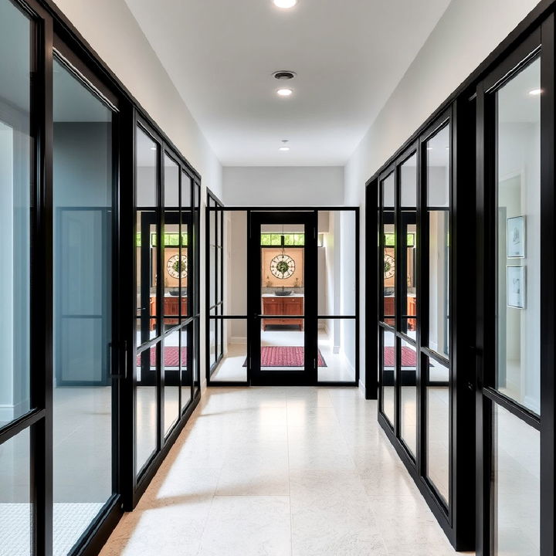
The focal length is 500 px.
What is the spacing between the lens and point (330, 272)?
18.7 ft

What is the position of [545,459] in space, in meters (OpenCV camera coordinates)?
(0.84, 0.57, 1.56)

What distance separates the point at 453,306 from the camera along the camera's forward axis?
2.41 m

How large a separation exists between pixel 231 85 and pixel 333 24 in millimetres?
1195

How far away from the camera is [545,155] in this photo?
60.9 inches

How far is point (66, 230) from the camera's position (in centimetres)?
200

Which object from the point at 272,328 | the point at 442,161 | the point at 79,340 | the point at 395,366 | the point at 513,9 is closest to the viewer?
the point at 513,9

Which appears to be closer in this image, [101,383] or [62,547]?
[62,547]

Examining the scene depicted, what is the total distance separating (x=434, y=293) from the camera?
2791mm

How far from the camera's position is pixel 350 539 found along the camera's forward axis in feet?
7.96

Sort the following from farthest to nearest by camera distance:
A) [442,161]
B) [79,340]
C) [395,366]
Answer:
[395,366] → [442,161] → [79,340]

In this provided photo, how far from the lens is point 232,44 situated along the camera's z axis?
3.07m

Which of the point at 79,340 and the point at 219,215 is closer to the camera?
the point at 79,340

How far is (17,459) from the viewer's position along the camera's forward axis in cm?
158

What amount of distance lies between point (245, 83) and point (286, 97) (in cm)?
45

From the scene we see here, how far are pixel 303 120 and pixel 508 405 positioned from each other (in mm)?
3528

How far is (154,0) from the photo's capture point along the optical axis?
2.55 meters

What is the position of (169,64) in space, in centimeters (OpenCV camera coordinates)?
(-74, -145, 339)

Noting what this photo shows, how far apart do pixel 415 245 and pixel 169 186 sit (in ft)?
5.80

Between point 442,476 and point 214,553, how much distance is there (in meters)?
1.25

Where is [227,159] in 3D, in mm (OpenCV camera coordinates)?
(-654, -1533, 6430)

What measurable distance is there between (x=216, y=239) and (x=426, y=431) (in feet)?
11.3
